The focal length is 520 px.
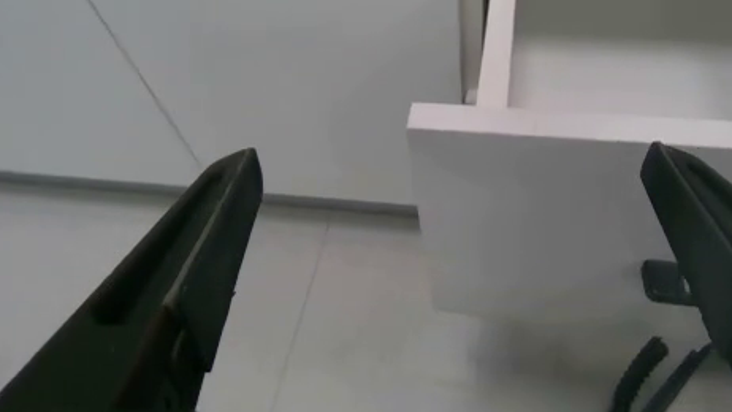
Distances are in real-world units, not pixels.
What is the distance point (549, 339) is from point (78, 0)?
692 millimetres

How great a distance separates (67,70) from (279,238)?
0.369 metres

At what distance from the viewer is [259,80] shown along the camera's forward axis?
59.1 centimetres

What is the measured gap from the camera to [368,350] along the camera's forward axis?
72.4 cm

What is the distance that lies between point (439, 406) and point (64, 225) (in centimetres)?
71.2

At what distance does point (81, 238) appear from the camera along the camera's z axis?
920mm

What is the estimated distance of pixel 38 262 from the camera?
90.8 cm

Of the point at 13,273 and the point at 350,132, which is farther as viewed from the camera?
the point at 13,273

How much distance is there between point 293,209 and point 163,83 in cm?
31.2

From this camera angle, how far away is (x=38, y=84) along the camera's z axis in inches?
26.78

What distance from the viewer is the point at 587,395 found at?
646 millimetres

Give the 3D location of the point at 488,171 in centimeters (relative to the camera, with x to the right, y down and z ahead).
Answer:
(6.0, -1.7, 24.8)

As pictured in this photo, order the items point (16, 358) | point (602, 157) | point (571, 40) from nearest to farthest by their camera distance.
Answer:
point (602, 157)
point (571, 40)
point (16, 358)

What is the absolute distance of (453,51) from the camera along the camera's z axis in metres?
0.498

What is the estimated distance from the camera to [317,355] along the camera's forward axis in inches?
28.87

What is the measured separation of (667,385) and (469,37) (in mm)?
506

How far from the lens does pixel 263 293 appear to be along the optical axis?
0.801 meters

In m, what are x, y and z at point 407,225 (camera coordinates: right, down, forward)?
(0.068, 0.031, 0.826)

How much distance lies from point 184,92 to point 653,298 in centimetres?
55.3

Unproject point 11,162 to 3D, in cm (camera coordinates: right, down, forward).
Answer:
(-55.3, -6.9, 85.4)

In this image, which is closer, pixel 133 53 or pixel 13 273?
pixel 133 53

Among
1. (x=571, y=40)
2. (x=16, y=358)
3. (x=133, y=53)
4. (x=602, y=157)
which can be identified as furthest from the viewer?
(x=16, y=358)
